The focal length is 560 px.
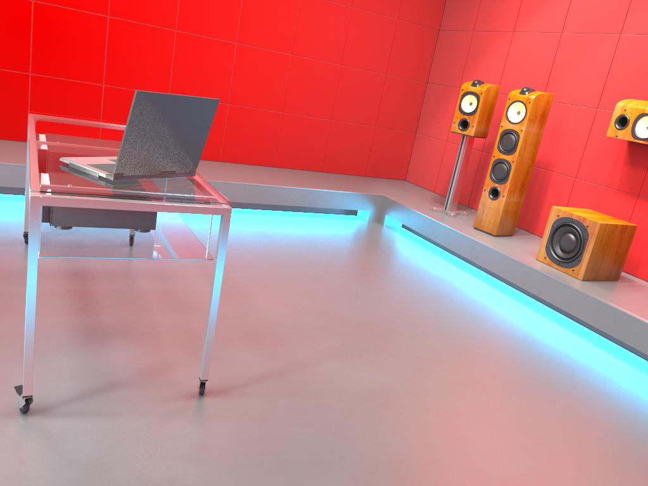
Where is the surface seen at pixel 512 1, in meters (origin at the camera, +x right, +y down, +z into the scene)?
(1.56, -2.00, 4.65)

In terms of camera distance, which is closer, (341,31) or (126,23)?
(126,23)

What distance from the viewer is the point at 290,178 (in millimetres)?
4766

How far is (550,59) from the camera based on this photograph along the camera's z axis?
4298mm

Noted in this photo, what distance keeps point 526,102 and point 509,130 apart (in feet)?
0.69

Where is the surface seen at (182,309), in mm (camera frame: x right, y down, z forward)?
(-639, 302, 2536)

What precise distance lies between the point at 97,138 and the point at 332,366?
1.37m

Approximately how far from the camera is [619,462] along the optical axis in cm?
200

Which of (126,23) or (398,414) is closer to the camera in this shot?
(398,414)

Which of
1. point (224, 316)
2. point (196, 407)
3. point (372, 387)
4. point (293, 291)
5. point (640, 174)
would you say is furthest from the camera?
point (640, 174)

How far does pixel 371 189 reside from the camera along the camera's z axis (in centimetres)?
498

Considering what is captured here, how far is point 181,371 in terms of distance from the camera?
2043mm

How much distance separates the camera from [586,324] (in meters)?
3.30

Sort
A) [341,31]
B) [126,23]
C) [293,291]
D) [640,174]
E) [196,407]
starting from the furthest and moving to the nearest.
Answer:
1. [341,31]
2. [126,23]
3. [640,174]
4. [293,291]
5. [196,407]

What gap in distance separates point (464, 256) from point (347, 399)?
213cm

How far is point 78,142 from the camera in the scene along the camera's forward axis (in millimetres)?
2214

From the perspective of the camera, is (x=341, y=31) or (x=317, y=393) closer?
(x=317, y=393)

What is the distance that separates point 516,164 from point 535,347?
4.96 ft

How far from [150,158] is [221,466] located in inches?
37.4

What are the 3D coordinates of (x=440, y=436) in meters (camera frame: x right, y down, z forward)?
(0.41, 0.67, 1.95)

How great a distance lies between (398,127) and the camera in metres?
5.63

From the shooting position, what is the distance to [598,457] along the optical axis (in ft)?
6.59

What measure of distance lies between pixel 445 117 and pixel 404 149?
1.85 ft
